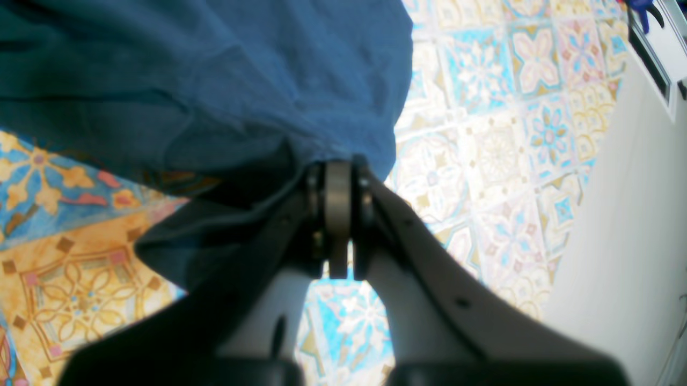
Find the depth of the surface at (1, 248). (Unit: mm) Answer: 159 millimeters
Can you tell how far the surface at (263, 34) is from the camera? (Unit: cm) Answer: 20.2 centimeters
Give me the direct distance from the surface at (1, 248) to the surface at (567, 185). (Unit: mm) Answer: 505 millimeters
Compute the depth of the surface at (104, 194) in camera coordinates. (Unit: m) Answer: 0.178 meters
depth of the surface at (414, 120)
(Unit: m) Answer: 0.270 meters
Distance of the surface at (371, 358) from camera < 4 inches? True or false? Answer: false
